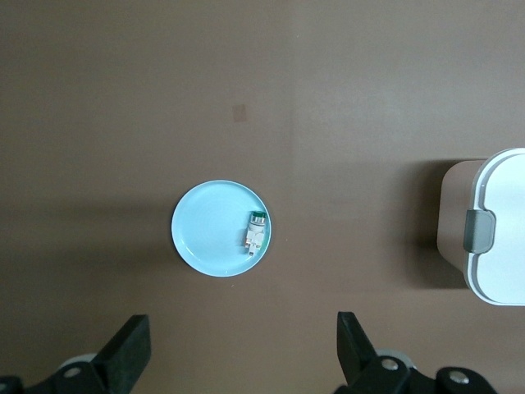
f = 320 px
* **width across the blue plate located at <205, 233>:** 187 millimetres.
* **the component located at <256, 233> camera range:** 574 millimetres.
* **farther object (the box located at <495, 239> | the blue plate located at <205, 233>):** The blue plate.
* **dist the component located at <256, 233> to the blue plate located at <205, 233>:** 102 millimetres.
